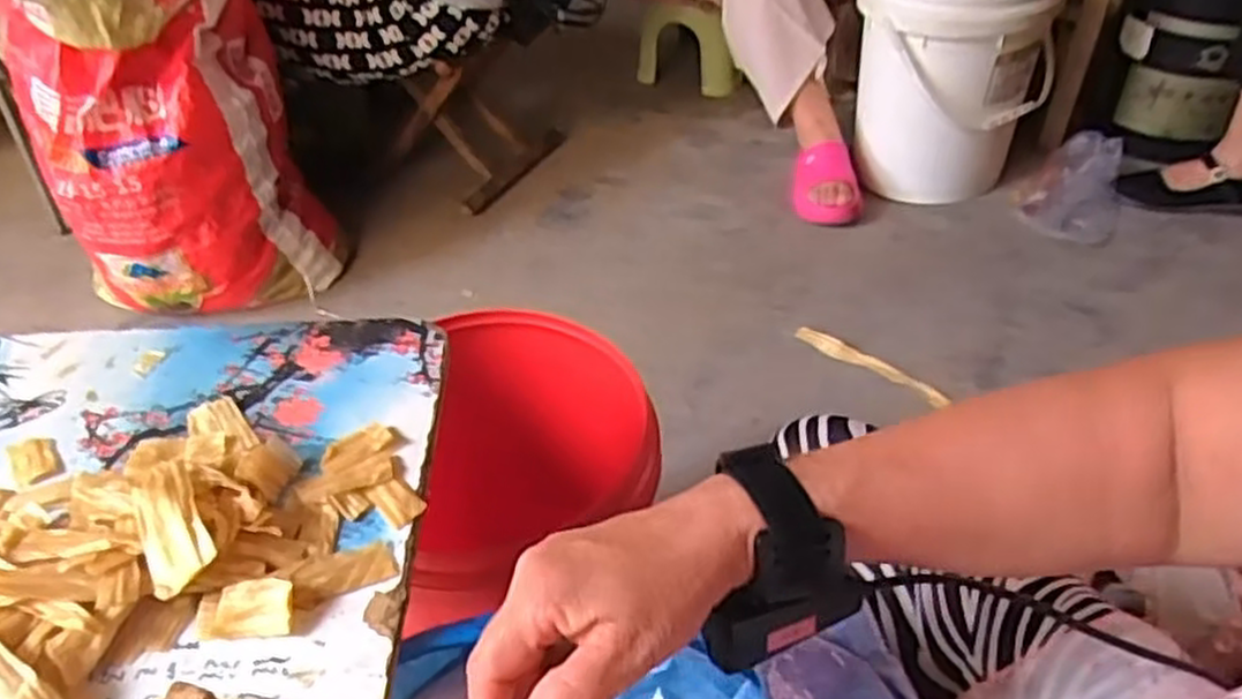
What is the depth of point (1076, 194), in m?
1.384
